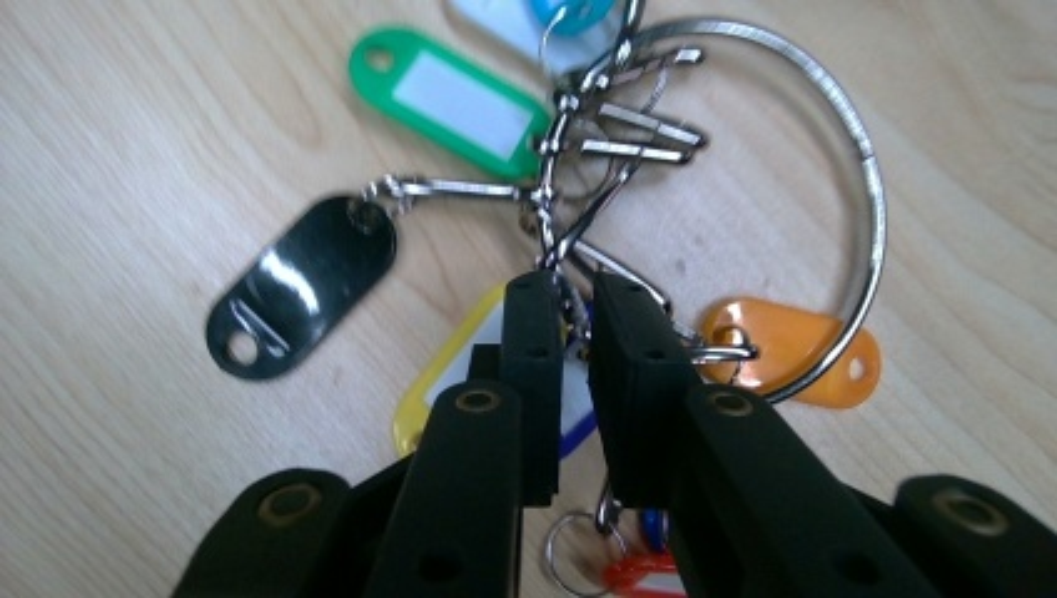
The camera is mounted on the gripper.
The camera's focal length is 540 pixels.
> I'm curious how wide the black tag at (320,267) is. In cm, please. Round it.
2 cm
> Whats the length of the black tag at (320,267)
In cm, please. Round it.
5 cm
